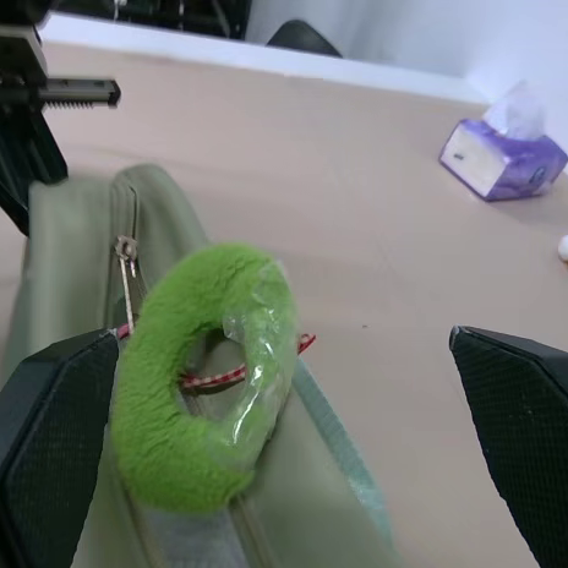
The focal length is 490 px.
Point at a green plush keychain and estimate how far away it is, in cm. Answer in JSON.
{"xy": [184, 462], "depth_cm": 13.1}
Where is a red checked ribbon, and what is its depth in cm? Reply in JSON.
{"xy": [233, 376], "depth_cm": 14.5}
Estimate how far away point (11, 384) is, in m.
0.07
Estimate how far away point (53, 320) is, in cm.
15.6
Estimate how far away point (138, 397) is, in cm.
13.9
